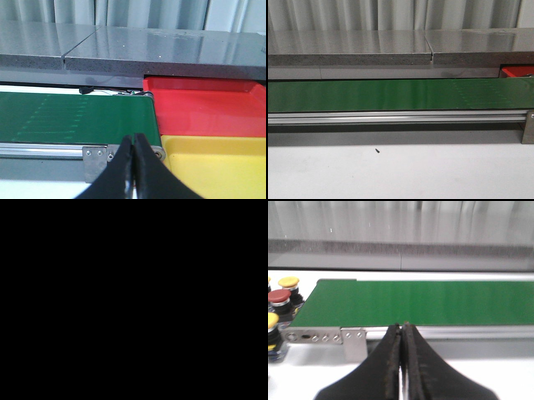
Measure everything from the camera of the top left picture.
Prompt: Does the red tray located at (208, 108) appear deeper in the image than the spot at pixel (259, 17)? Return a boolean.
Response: false

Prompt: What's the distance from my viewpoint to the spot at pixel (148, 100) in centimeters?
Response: approximately 40.2 centimeters

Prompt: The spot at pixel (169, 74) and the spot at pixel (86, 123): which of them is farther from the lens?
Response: the spot at pixel (169, 74)

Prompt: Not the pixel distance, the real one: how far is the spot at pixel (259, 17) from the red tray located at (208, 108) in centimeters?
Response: approximately 86.3 centimeters

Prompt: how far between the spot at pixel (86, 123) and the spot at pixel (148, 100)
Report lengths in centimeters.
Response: approximately 13.3 centimeters

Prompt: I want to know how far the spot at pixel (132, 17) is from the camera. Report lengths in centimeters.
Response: approximately 113.7 centimeters

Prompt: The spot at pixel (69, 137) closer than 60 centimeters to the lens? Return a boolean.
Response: true

